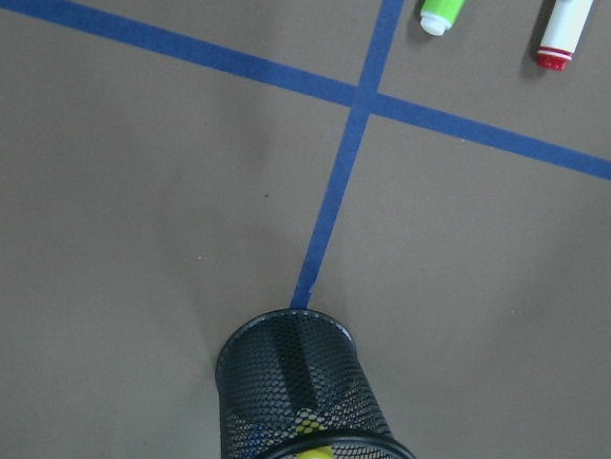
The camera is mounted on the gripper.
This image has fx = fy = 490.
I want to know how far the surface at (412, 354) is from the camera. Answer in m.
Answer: Approx. 0.297 meters
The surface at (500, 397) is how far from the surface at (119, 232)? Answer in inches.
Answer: Approx. 10.3 inches
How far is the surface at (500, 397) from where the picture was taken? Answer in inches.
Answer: Approx. 12.8 inches
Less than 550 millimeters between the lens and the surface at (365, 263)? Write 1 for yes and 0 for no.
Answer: 1
